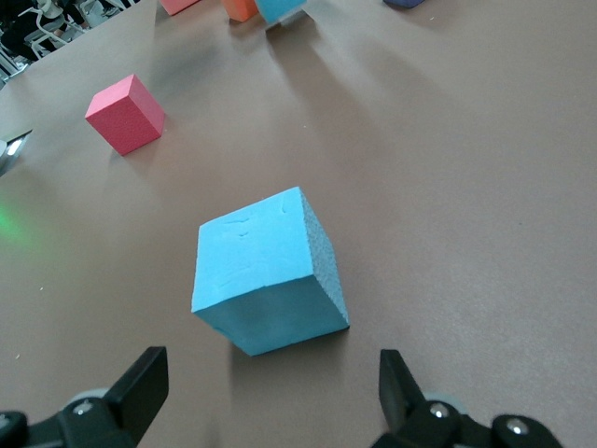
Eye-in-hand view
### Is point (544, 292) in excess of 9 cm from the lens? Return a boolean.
True

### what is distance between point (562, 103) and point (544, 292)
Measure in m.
Approximately 0.146 m.

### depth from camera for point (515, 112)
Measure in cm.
Approximately 25.3 cm.

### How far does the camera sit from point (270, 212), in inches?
Its depth is about 7.6 in.

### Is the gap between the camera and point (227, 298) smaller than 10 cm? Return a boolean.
False

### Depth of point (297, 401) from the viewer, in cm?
Roughly 18.8 cm.

